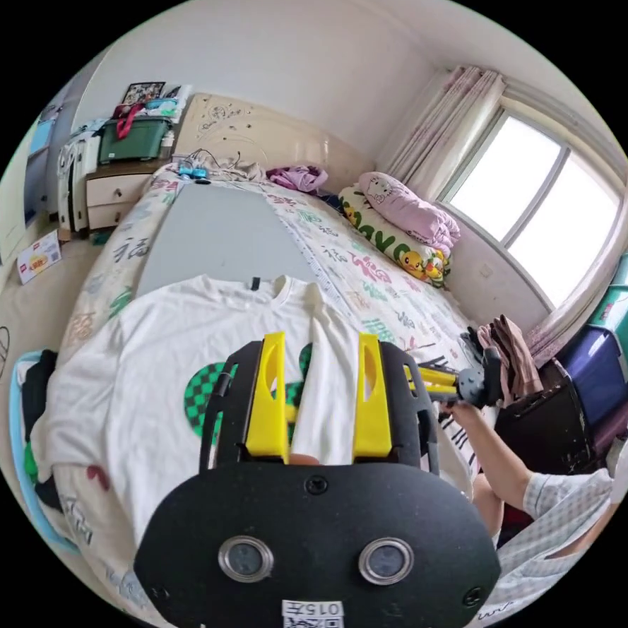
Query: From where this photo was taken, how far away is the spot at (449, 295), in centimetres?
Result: 126.2
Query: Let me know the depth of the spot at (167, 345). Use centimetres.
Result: 24.3
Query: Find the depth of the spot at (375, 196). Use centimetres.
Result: 119.7
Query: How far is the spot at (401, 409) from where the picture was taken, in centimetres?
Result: 6.9
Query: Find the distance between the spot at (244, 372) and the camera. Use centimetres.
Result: 8.8
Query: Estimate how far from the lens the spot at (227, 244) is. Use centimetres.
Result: 48.9
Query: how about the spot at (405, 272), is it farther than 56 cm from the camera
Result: Yes
